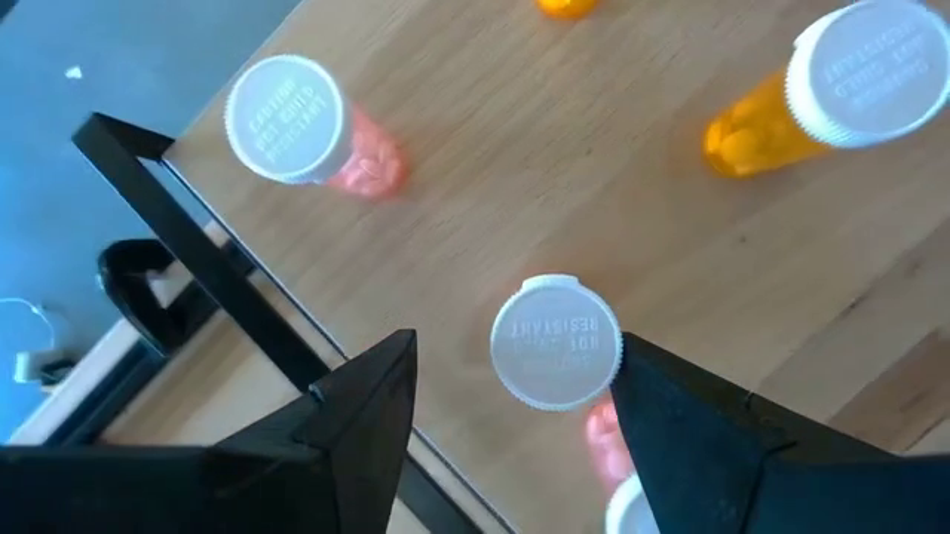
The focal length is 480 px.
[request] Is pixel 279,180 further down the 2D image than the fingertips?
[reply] No.
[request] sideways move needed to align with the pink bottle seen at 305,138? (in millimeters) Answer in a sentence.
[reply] To line the gripper up with the pink bottle seen at 305,138, it needs to move 46 mm to the left.
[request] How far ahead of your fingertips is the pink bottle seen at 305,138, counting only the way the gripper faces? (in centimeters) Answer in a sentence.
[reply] The remaining forward travel before the fingers are even with the pink bottle seen at 305,138 is 0.6 cm.
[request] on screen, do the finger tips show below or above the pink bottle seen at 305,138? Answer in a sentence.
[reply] In the photo, the finger tips are below the pink bottle seen at 305,138.
